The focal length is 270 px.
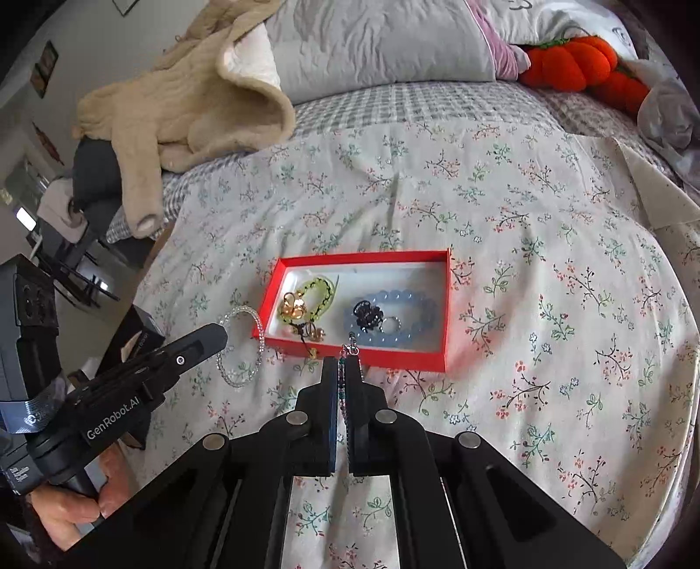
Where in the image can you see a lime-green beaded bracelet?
[317,291]

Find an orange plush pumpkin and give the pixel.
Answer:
(569, 61)

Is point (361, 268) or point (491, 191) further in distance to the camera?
point (491, 191)

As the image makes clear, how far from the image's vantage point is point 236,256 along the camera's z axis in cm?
39.9

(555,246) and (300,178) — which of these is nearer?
(555,246)

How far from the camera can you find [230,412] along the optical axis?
0.275 meters

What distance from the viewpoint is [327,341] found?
0.244 metres

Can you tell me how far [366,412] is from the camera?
82 mm

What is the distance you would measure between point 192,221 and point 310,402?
25.22 inches

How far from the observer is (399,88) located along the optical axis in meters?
0.521

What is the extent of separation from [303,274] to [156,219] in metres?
0.730

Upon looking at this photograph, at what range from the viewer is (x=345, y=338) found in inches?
9.27

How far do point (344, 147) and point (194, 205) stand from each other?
43.3 centimetres

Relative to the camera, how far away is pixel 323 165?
443 millimetres

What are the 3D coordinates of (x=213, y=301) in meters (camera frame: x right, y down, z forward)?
(-0.191, 0.008, 0.368)

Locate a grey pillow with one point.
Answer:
[381,48]

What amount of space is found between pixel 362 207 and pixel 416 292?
0.200m

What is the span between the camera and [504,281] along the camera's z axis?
0.791ft

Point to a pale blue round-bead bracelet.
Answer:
(411, 315)

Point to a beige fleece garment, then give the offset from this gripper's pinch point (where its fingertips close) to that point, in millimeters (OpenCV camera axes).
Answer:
(197,101), offset (-521, -735, 542)

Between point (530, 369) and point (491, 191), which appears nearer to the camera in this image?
point (530, 369)

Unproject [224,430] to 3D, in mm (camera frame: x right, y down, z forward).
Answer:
(-136, 156, 261)

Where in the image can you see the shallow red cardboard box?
(447, 307)
